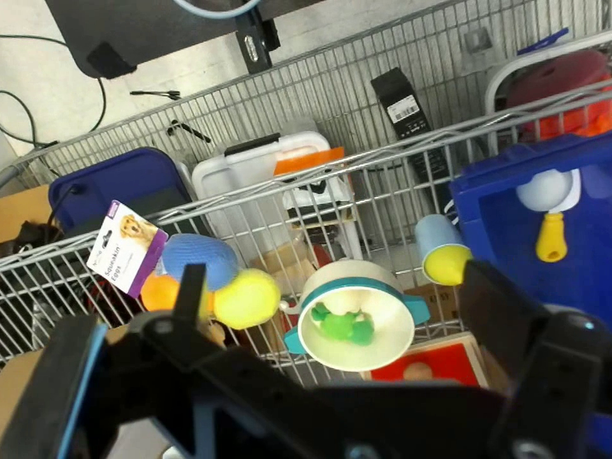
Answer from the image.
<question>Is the printed card @ (129, 248) small enough across to fit a 8 inches opening?
[A] No
[B] Yes</question>
<answer>B</answer>
<question>Roughly how far is the yellow handle @ (551, 235) from the light-blue cup @ (438, 241) in the actual scene?
[A] 5 inches
[B] 8 inches</question>
<answer>A</answer>
<question>How far is the light-blue cup @ (438, 241) from me, looking through this camera?
[A] 17 inches
[B] 84 inches
[C] 38 inches
[D] 185 inches</question>
<answer>A</answer>
